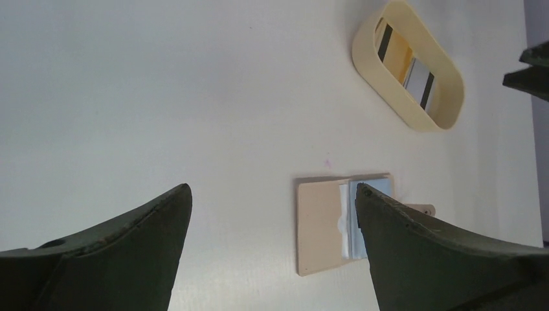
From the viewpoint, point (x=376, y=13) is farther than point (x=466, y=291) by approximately 271 millimetres.
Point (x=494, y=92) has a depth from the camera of 529 millimetres.
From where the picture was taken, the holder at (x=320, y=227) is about 324 millimetres away.
